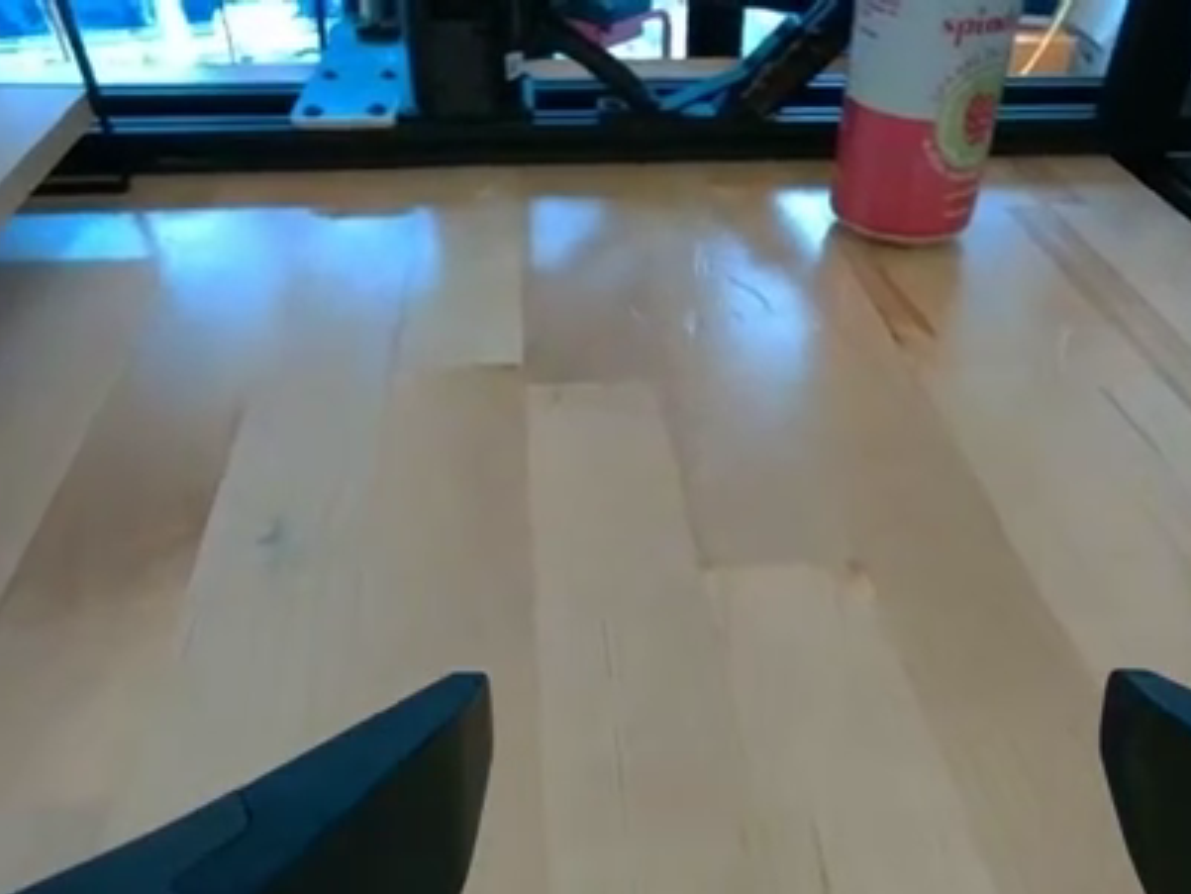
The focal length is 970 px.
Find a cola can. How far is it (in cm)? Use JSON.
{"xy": [931, 46], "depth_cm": 36.8}
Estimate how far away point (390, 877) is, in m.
0.080
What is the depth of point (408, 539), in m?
0.276
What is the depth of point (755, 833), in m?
0.211
